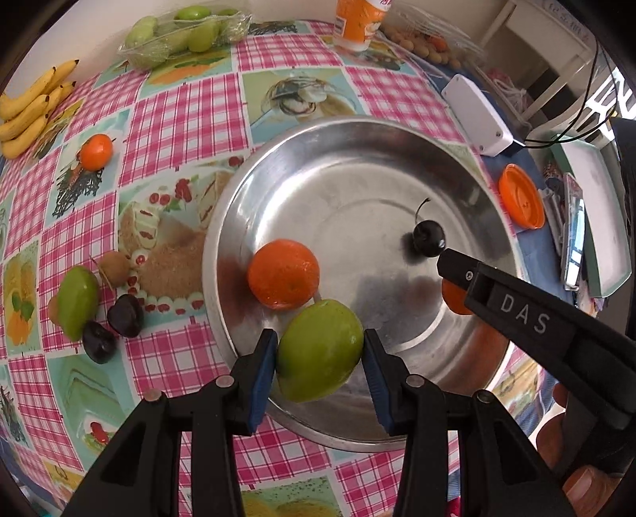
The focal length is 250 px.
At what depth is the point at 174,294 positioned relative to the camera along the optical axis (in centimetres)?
14.2

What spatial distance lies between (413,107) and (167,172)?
10.29 inches

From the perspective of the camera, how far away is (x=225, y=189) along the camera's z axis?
0.129m

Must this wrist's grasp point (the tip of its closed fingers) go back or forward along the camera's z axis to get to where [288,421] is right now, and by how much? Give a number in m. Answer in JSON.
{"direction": "back", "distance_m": 0.023}

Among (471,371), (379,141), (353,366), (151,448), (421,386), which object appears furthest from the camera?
(379,141)

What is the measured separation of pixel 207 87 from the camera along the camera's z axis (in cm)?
17.9

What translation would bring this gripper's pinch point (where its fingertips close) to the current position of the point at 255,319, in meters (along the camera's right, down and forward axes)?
(-0.036, -0.007, 0.010)

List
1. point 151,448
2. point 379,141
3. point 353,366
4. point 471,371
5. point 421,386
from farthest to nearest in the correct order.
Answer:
point 379,141 > point 471,371 > point 353,366 > point 421,386 > point 151,448

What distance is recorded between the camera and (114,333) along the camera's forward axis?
0.418 ft

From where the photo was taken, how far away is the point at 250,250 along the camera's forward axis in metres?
0.147

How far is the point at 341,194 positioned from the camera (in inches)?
6.83

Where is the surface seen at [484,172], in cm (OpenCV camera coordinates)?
(19.2, -11.6, 21.4)

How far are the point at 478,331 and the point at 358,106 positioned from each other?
23.6 centimetres

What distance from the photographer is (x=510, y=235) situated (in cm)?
15.8

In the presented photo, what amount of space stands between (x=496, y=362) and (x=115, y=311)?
267 millimetres

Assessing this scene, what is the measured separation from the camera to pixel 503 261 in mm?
162

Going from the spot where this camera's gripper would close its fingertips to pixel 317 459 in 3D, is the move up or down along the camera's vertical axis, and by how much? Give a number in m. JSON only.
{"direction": "down", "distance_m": 0.092}

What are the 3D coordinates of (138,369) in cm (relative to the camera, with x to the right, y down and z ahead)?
(-12.4, 6.7, 12.6)

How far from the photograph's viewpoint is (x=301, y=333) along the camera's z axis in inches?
3.95

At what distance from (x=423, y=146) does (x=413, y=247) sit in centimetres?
8.6

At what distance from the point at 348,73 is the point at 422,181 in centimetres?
16.4

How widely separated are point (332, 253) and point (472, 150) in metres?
0.224

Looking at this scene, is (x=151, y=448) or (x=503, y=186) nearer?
(x=151, y=448)

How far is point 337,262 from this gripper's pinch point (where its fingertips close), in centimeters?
5.6

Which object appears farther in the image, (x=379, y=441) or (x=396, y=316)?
(x=396, y=316)

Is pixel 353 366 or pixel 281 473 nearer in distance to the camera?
pixel 353 366

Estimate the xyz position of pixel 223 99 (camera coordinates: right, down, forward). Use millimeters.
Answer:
(-90, -167, 178)
